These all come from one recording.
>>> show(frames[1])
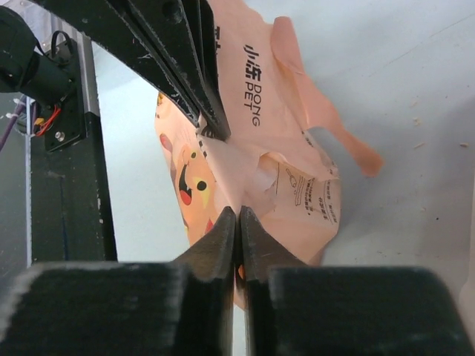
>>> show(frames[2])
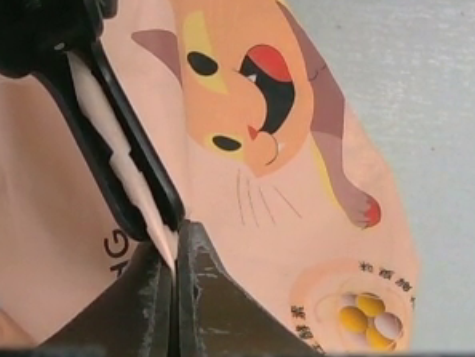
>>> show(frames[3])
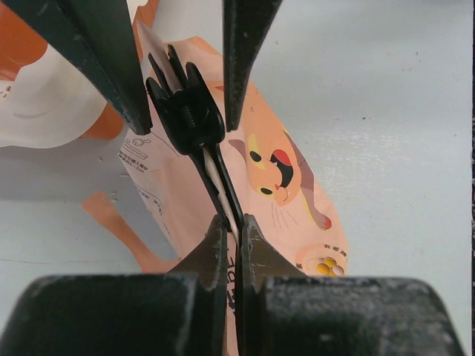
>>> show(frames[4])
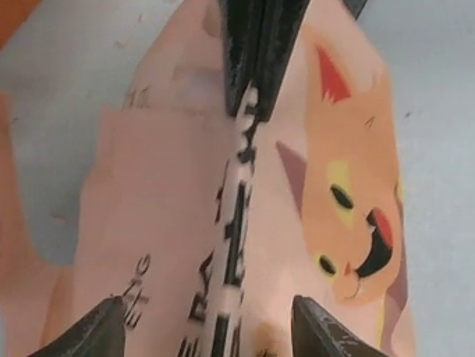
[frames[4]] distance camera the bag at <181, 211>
172mm
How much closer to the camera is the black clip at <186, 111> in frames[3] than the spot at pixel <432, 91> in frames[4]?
217mm
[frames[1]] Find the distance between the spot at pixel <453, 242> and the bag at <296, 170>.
170mm
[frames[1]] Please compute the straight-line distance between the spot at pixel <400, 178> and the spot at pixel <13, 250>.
510mm
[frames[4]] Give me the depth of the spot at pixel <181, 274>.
162mm
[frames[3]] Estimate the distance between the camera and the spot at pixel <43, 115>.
215mm
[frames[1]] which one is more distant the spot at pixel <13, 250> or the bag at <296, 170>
the spot at pixel <13, 250>
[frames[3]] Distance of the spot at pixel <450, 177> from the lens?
288mm
